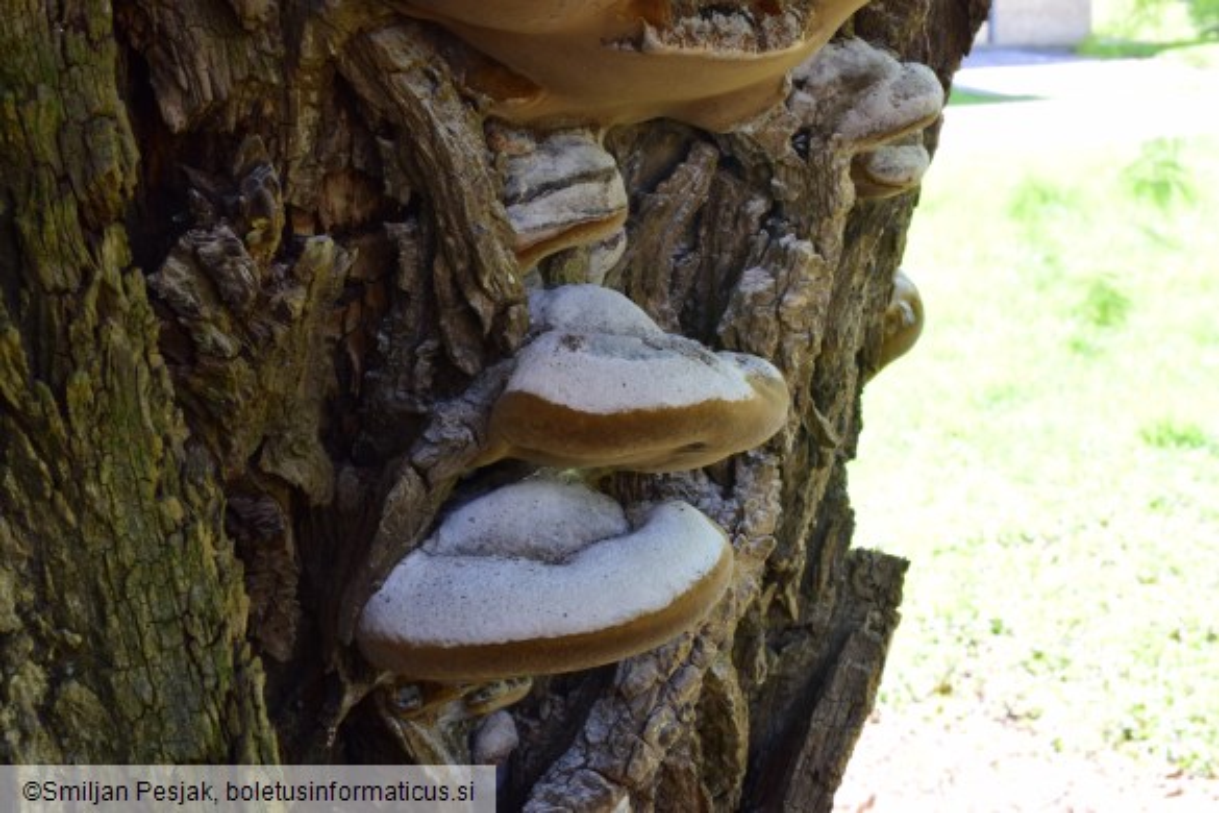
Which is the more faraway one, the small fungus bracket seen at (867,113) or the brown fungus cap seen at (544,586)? The small fungus bracket lies farther out.
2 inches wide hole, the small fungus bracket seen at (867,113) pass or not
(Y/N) N
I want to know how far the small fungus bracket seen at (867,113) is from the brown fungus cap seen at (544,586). roughly 29.1 centimetres
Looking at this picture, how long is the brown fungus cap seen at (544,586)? That's around 13.5 centimetres.
